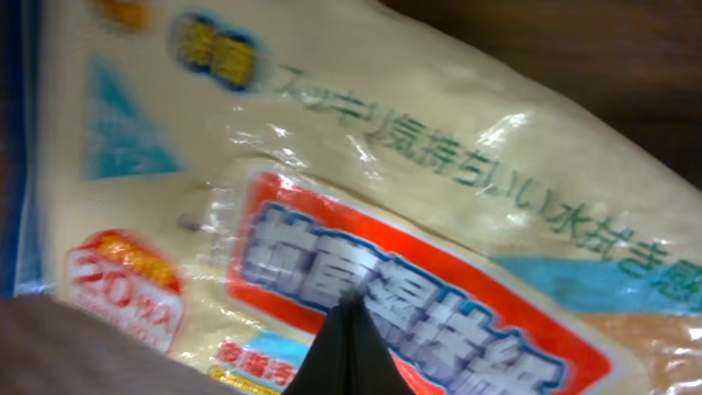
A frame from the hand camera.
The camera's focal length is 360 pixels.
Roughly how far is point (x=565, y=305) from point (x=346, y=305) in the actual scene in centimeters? 6.2cm
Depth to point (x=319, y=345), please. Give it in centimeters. 7.3cm
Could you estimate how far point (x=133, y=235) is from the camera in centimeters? 11.7cm
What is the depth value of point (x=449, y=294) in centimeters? 10.0cm
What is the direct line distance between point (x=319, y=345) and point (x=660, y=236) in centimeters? 9.2cm
